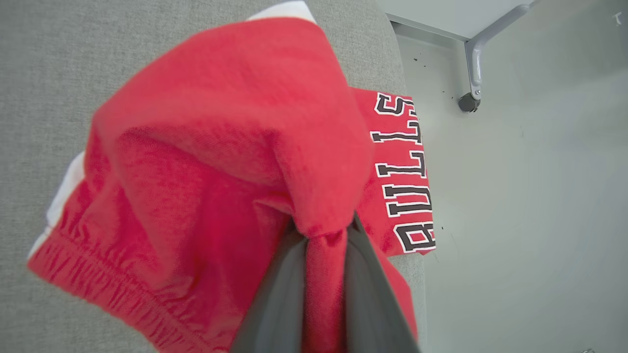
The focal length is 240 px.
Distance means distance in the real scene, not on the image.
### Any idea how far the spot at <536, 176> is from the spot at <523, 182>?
6.3 centimeters.

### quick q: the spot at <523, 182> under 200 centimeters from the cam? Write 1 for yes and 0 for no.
1

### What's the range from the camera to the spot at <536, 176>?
82.4 centimeters.

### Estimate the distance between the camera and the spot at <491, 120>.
77.8 centimeters.

